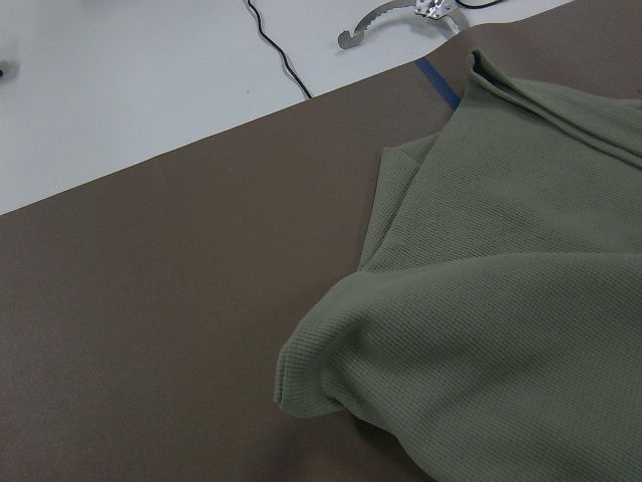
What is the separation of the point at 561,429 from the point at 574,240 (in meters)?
0.12

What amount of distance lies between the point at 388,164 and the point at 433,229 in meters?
0.07

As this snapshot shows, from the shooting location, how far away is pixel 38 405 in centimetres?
28.6

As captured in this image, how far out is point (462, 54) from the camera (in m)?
0.39

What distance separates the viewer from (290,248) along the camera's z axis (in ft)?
1.04

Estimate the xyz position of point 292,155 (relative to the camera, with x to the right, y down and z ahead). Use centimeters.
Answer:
(-2.3, -6.9, 36.2)

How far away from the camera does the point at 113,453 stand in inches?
10.40

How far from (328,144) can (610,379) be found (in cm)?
24.0

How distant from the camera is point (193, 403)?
27.3cm

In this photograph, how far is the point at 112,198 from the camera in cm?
36.6

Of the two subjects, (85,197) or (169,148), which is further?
(169,148)

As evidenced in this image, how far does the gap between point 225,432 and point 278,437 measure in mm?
31

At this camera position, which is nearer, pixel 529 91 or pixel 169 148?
pixel 529 91

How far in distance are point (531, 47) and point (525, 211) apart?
6.51 inches

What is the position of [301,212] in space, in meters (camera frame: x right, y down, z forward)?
(-0.014, -0.022, 0.332)

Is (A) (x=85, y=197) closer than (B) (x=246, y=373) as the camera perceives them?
No

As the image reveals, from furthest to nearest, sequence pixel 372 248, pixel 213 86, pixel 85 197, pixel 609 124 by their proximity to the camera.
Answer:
pixel 213 86
pixel 85 197
pixel 609 124
pixel 372 248

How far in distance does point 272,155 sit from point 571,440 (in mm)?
269

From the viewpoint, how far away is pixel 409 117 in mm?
364

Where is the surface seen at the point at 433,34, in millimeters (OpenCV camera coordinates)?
(138, -256, 572)

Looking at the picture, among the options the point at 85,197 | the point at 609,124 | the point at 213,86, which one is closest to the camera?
the point at 609,124

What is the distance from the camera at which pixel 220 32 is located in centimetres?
63.6

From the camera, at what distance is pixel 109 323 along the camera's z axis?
0.31 meters
